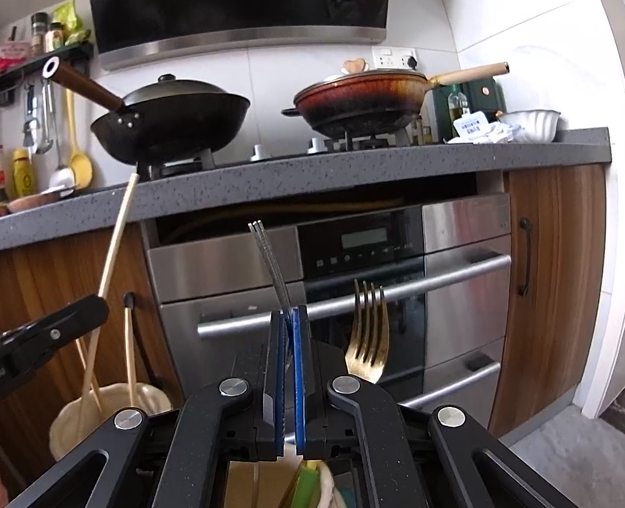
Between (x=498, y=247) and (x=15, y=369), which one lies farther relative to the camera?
(x=498, y=247)

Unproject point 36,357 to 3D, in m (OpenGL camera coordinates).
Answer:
(-0.117, -0.047, -0.104)

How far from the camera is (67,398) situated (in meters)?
0.401

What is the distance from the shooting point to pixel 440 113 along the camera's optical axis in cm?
92.5

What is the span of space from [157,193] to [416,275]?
38.2 centimetres

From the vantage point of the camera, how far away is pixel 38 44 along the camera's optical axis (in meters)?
0.598

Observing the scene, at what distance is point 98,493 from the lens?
0.041 meters

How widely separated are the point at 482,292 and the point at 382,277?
0.213 meters

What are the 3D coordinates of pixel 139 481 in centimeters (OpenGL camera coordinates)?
(-3.6, -4.9, -5.3)

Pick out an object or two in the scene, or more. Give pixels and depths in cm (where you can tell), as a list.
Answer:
- black wok (174,121): 54.9 cm
- grey counter (345,162): 41.3 cm
- gold fork (368,330)
- brown pan (364,99): 62.5 cm
- shiny oven (345,291): 47.8 cm
- chopstick holder (68,426): 14.7 cm

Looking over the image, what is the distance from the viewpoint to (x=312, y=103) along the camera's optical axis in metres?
0.678

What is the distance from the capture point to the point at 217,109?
58.9 cm

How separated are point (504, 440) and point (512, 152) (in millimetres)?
726

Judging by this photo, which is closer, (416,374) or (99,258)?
(99,258)

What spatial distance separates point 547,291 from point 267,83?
0.931 meters

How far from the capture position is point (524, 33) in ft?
2.349

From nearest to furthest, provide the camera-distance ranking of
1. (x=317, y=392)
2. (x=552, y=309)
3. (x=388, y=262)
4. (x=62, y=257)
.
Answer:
1. (x=317, y=392)
2. (x=62, y=257)
3. (x=388, y=262)
4. (x=552, y=309)

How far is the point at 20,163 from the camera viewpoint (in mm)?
694
